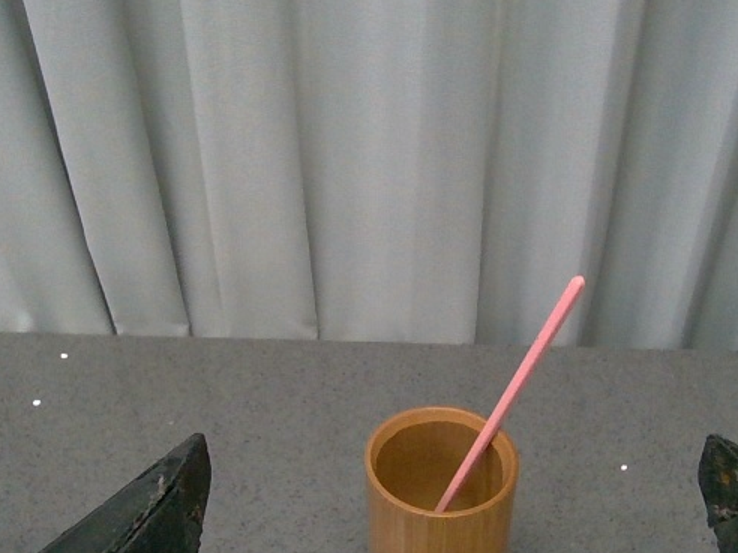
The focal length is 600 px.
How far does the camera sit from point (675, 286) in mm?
609

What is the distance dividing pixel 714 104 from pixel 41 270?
26.51 inches

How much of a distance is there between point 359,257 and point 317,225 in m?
0.053

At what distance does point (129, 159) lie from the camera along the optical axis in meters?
0.561

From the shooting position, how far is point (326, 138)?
22.64 inches

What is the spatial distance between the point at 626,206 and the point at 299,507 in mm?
440

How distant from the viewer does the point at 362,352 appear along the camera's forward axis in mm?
620

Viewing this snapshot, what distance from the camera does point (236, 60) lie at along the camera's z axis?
50.7 centimetres

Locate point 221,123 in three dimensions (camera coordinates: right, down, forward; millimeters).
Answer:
(-127, -132, 531)

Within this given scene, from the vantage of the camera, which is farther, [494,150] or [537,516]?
[494,150]

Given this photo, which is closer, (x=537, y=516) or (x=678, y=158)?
(x=537, y=516)

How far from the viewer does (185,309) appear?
657 mm

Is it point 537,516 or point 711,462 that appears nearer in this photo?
point 711,462

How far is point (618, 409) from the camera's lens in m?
0.530

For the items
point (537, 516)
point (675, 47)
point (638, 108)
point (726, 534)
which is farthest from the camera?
point (638, 108)

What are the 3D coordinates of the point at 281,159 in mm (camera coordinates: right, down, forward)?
(-79, -106, 555)

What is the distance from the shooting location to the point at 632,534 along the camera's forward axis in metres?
0.407

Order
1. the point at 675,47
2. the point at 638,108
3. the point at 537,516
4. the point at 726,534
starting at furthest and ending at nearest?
the point at 638,108
the point at 675,47
the point at 537,516
the point at 726,534

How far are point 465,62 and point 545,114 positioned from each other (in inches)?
3.74

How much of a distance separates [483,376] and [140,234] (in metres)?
0.364

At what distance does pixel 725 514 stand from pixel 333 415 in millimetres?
463

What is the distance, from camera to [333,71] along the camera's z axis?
544mm

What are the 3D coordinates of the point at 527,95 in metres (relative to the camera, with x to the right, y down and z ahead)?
(0.146, -0.167, 0.554)
